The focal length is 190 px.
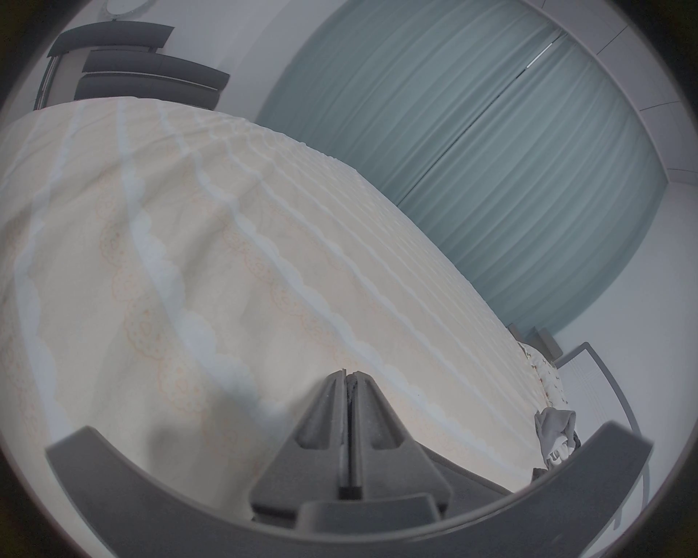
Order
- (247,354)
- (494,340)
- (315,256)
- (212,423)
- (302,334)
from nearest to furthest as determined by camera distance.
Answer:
(212,423), (247,354), (302,334), (315,256), (494,340)

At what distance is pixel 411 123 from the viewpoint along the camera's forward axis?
3.521ft

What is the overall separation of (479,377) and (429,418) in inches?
7.01

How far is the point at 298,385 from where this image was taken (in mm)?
89

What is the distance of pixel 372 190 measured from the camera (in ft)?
2.588

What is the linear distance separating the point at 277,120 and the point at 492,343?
7.768 feet

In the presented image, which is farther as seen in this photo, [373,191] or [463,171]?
[463,171]

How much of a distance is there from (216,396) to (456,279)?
75.6 cm

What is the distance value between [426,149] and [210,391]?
5.047 feet

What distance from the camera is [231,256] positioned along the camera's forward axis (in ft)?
0.372

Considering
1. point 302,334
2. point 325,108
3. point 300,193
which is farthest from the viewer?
point 325,108

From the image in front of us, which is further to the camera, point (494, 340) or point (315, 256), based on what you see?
point (494, 340)

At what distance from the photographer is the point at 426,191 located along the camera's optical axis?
120.0 centimetres

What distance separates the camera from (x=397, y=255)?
34.8 centimetres

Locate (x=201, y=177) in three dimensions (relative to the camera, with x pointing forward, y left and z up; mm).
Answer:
(141, 142, 99)

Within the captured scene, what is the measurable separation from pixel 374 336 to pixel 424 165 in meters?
1.403

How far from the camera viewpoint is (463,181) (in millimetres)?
1084

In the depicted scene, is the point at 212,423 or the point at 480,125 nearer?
the point at 212,423

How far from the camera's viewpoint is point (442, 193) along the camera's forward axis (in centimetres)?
116.1

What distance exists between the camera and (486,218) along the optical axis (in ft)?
3.601

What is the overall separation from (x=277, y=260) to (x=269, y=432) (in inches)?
4.43

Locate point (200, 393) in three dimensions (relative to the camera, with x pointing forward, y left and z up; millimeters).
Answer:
(58, 61, -47)

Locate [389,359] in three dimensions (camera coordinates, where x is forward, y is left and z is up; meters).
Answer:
(0.145, -0.034, -0.065)
